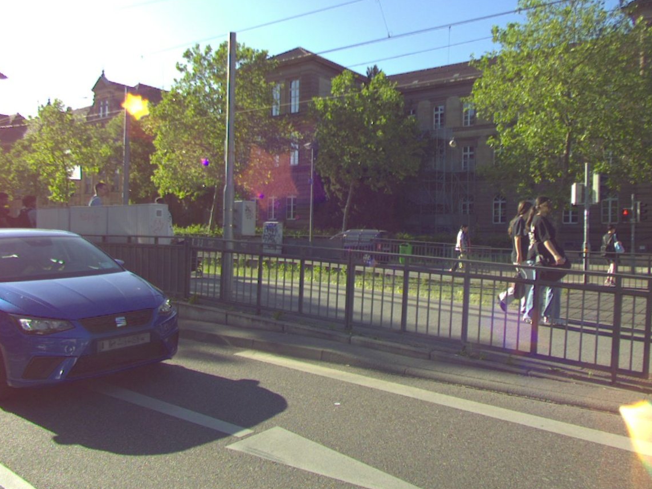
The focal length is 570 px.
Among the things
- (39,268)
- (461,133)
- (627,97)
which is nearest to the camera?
(39,268)

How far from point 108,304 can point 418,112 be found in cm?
5542

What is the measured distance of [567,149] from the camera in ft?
88.1

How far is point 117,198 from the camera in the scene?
6539cm

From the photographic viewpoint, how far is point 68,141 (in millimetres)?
30103

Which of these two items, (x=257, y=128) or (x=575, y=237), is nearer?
(x=257, y=128)

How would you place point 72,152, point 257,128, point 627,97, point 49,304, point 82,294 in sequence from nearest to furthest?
point 49,304 → point 82,294 → point 627,97 → point 72,152 → point 257,128

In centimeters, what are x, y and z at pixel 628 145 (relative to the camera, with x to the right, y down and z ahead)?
(1325, -423, 2508)

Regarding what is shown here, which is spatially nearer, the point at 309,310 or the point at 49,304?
the point at 49,304

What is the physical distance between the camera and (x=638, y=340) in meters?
7.23

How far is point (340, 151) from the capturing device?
32.1 metres

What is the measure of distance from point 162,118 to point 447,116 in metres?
29.2

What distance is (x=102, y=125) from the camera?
66.6 meters

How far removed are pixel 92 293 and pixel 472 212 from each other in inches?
2004

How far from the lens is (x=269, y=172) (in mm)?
43284

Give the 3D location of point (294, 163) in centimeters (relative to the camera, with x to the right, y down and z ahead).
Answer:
(-280, -702, 5005)

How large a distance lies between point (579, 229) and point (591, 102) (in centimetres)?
2655

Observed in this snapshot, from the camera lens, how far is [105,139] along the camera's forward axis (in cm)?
5652

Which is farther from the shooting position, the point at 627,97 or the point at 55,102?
the point at 55,102

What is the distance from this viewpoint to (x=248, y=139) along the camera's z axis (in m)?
42.6

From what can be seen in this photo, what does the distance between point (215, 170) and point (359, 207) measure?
12661 mm

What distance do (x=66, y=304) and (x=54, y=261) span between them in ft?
6.93

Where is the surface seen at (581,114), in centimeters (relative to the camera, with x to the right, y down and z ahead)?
(1045, -518, 2335)
